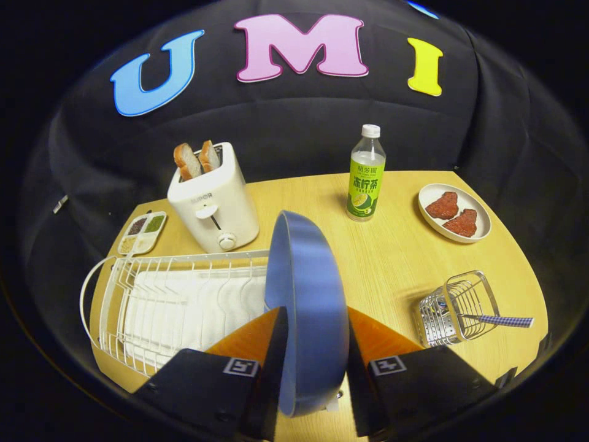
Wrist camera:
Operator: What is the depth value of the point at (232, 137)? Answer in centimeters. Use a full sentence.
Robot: The point at (232, 137) has a depth from the camera of 49.5 centimeters.
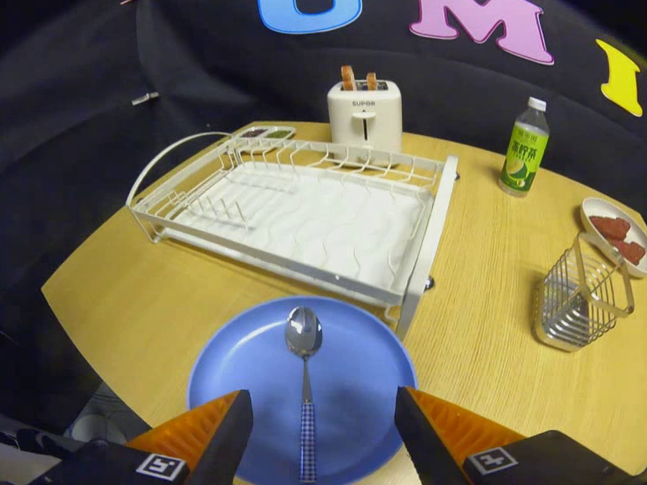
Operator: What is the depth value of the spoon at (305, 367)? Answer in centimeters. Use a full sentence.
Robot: The spoon at (305, 367) has a depth from the camera of 22.6 centimeters.
